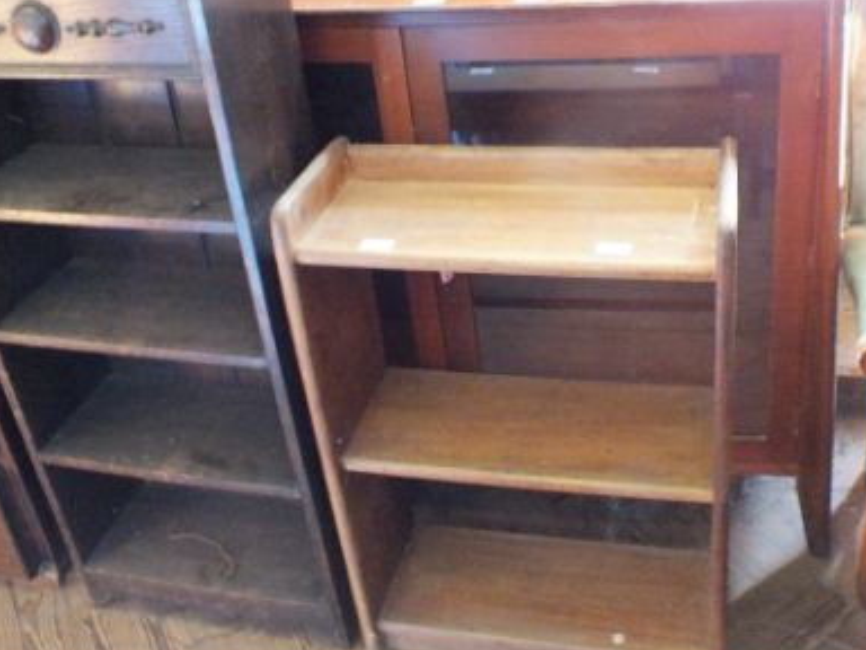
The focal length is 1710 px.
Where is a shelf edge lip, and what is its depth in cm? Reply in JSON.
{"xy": [492, 269], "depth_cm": 209.3}
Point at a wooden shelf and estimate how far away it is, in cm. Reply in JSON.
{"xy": [510, 213], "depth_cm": 219.7}
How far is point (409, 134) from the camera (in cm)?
236.7
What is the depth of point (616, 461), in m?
2.275
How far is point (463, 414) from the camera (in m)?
2.421
